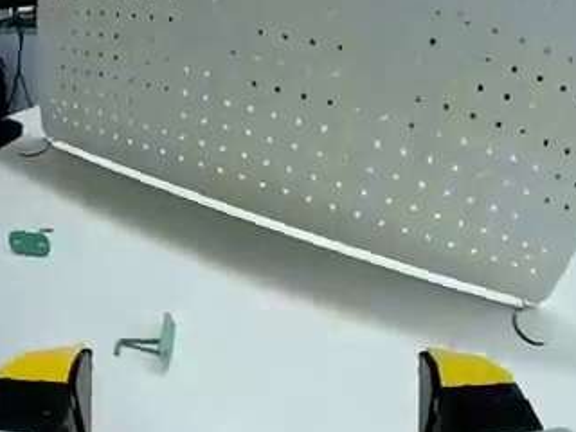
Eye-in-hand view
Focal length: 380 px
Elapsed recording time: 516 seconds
Which would the camera see as farther away: the board at <371, 74> or the spot at <153, 220>? -> spot at <153, 220>
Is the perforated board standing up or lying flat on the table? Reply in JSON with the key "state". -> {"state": "standing up"}
How far off is the loose green hook at <152, 344> from whoever took this picture in inches? Number only. -> 10.4
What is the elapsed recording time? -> 516 seconds
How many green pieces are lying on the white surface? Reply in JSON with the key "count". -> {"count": 2}
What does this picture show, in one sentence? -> A pale pegboard full of small holes stands on a white table, with green hook-like pieces lying in front of it and black and yellow gripper fingers at the bottom edge.
